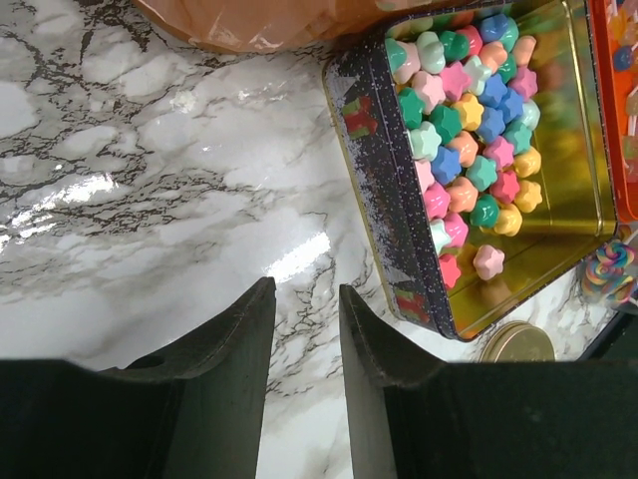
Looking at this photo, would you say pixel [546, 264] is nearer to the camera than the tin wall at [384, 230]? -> no
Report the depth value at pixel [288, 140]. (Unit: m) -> Close to 0.213 meters.
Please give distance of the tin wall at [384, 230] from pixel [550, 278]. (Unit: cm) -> Just about 11.4 centimeters.
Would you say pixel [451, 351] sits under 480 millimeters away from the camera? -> yes
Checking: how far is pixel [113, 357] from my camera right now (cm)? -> It's roughly 18.0 centimeters from the lens.
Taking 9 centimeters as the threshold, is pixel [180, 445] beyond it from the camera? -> no
